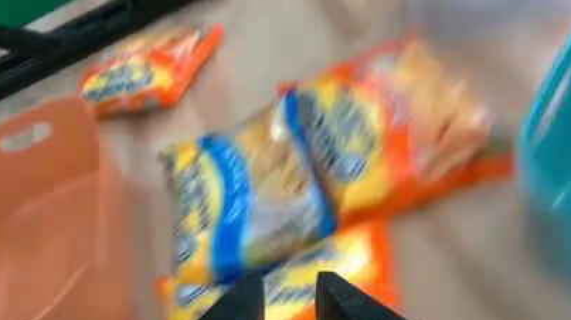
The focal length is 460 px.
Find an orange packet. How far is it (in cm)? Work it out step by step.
Position in the image: (394, 126)
Endpoints: (315, 166), (475, 98)
Size in pixels = √((475 - 315)² + (166 - 98)²) = 174 px
Real size ≈ 10.7 cm
Depth = focal length · real size / size in pixels = 460 · 10.7 / 174 = 28.3 cm
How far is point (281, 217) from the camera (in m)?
0.283
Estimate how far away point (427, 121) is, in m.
0.283
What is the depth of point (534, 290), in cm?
23.3
